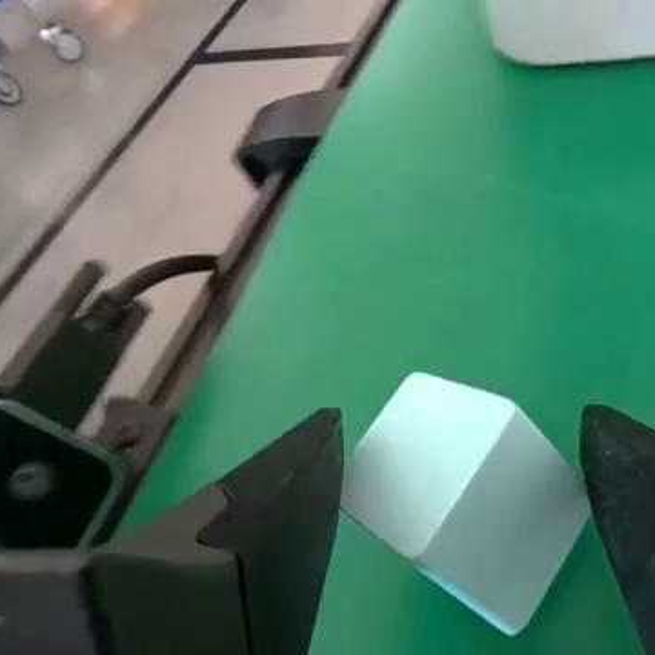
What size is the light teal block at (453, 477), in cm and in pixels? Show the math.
True size ≈ 4.2 cm
Endpoints: (376, 419), (565, 561)
Size in the image = √((565 - 376)² + (561 - 419)²) = 236 px
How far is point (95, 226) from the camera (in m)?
1.413
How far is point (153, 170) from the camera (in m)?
1.460
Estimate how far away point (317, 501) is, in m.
0.084
